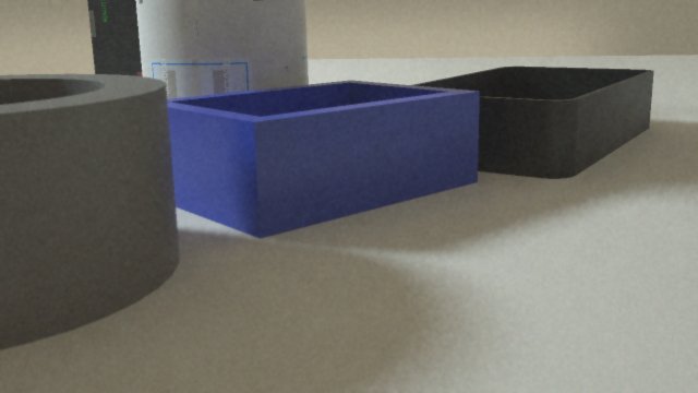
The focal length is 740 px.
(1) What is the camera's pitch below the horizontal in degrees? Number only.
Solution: 14
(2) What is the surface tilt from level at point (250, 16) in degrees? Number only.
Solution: 90
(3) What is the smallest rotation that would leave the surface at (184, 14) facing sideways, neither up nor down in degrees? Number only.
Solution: 0
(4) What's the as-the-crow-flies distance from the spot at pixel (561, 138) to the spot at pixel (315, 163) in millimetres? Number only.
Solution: 108
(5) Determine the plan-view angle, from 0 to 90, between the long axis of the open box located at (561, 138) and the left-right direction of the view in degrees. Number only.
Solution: 57
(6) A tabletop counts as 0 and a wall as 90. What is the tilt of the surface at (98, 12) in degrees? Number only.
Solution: 90
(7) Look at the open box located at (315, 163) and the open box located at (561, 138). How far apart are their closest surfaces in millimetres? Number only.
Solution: 5
